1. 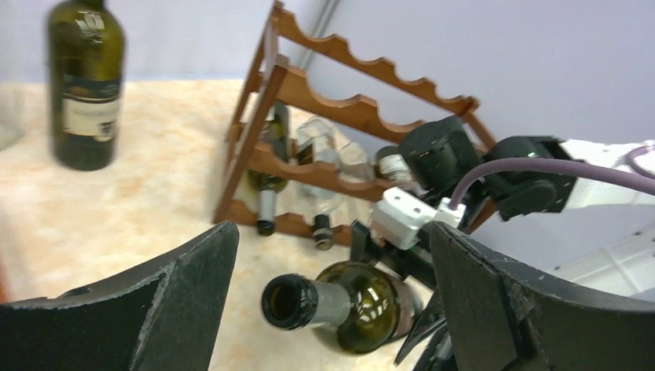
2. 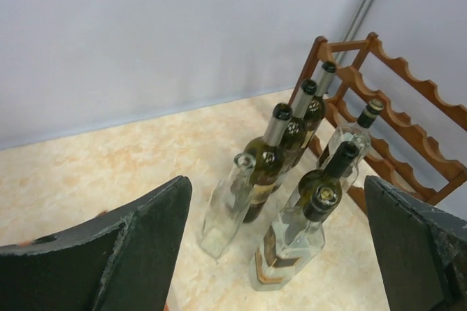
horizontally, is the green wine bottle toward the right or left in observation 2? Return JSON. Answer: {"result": "right"}
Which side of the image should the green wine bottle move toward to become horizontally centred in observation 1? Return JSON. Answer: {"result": "right"}
